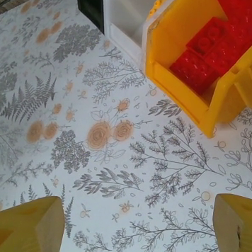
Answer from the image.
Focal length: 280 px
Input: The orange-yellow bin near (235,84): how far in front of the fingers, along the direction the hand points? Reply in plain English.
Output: Estimated 14.4 centimetres.
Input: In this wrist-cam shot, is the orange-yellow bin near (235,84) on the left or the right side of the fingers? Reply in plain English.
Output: Right.
